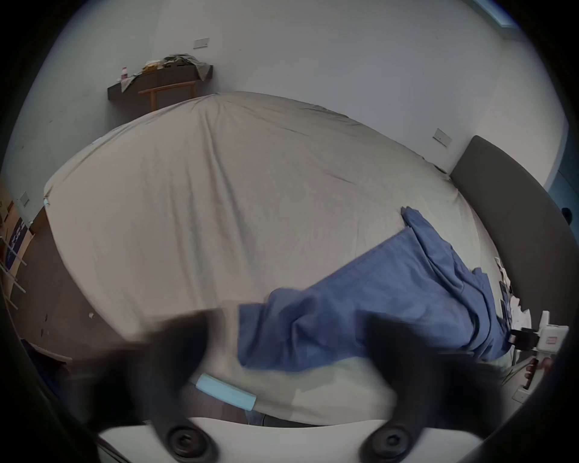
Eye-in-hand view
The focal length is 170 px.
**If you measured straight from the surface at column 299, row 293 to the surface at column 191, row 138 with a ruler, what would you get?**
44.1 cm

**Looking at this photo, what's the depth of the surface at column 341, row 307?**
16.9 cm

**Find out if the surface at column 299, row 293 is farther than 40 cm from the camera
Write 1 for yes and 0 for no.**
0

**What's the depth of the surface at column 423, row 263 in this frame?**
23.7 cm

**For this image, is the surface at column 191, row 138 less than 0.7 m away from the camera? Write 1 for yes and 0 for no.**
1

